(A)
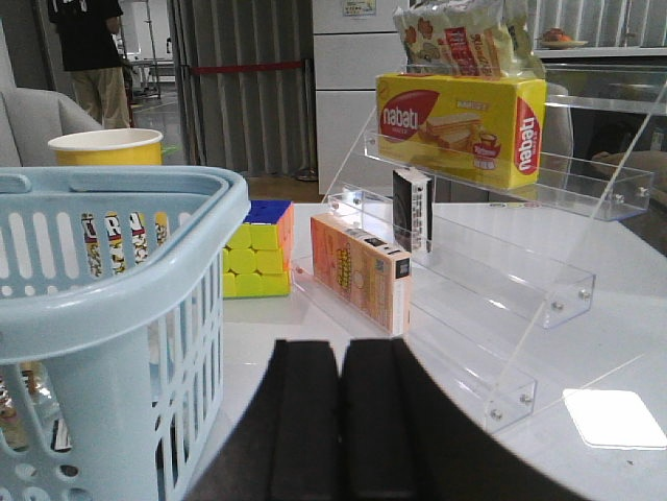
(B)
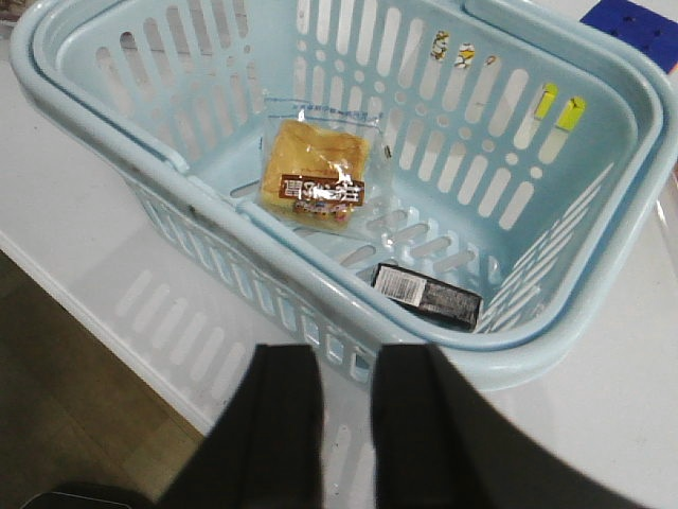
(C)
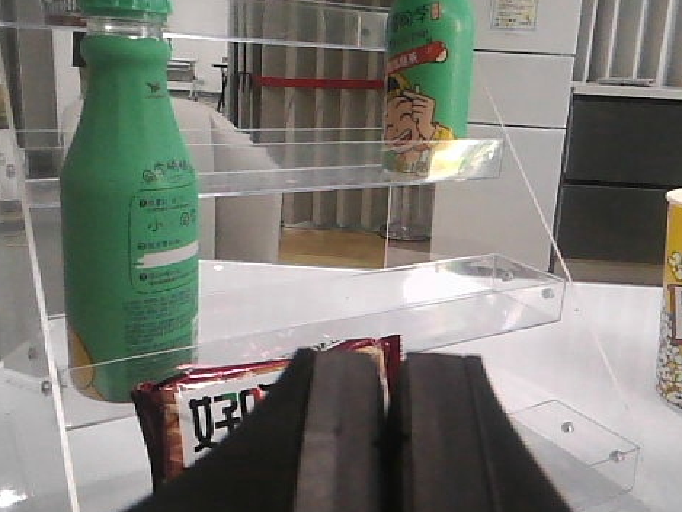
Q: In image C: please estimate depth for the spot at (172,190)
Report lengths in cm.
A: It's about 35.4 centimetres away.
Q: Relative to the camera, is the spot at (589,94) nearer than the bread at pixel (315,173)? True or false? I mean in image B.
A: True
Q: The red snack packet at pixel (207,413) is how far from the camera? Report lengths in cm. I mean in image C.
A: About 33.8 centimetres from the camera.
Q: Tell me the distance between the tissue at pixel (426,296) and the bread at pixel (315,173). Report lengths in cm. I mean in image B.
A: Straight line: 12.6 centimetres.
